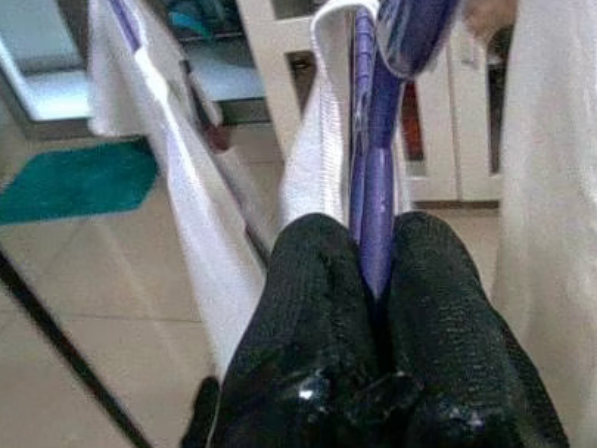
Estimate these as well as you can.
Question: Depth check: is the spot at (546, 238) in front of the spot at (364, 146) from the camera's point of view? Return a boolean.
Answer: False

Question: Estimate the camera's range to the spot at (269, 313).
Answer: About 7.1 centimeters.

Question: Next, the distance between the spot at (587, 161) and the spot at (559, 59).
Answer: About 8.6 centimeters.

Question: Where along the depth axis is the spot at (587, 161), counting from the camera?
Answer: About 46.5 centimeters.

